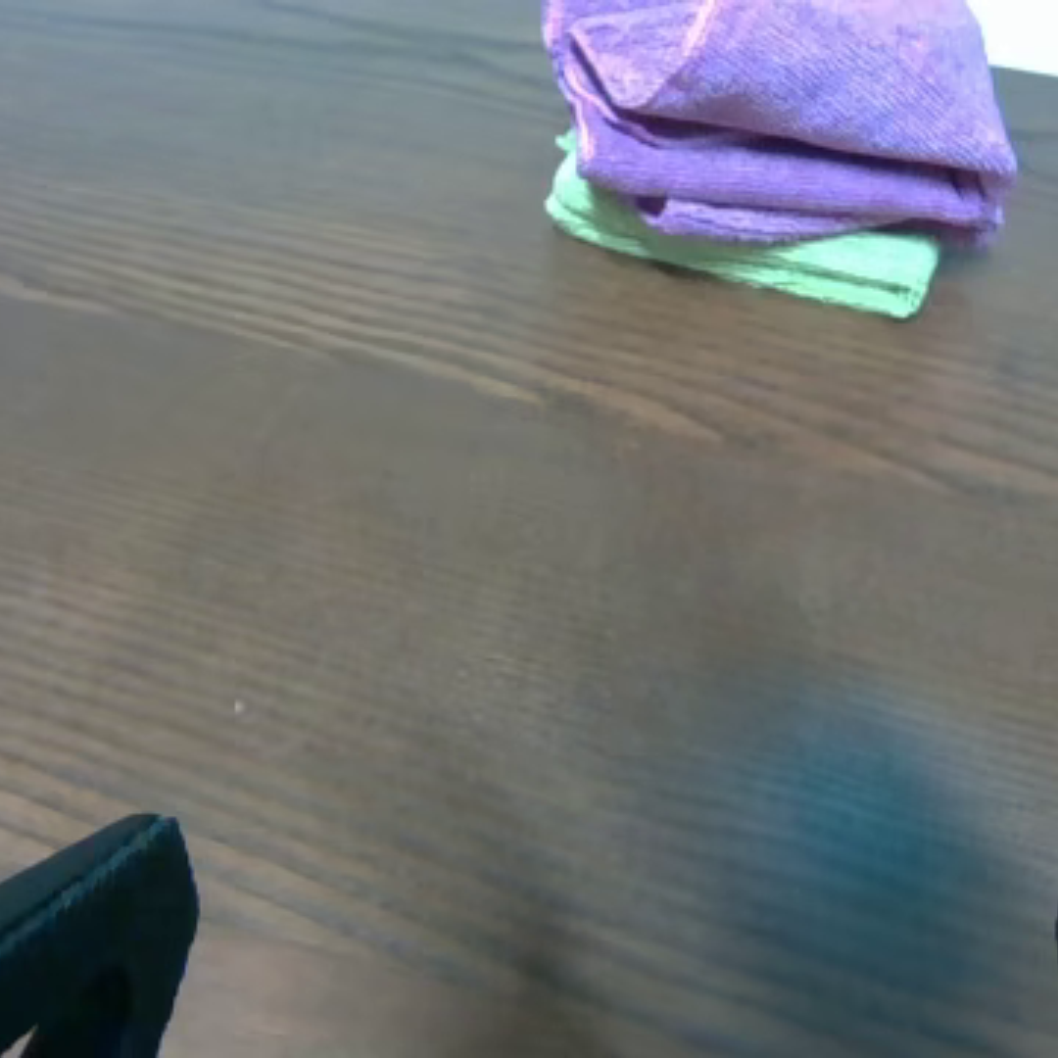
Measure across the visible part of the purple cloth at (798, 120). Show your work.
Physical size ≈ 14.3 cm
Edges: (574, 120), (1000, 120)
Apparent size = 1000 − 574 = 426 px
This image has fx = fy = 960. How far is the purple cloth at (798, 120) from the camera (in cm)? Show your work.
Depth = focal length × physical size ÷ apparent size = 960 × 14.3 ÷ 426 = 32.2 cm
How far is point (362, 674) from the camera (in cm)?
24.8
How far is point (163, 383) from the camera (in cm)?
31.6
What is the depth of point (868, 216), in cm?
34.4
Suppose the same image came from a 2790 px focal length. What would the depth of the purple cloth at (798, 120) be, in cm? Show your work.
Depth = focal length × physical size ÷ apparent size = 2790 × 14.3 ÷ 426 = 93.7 cm
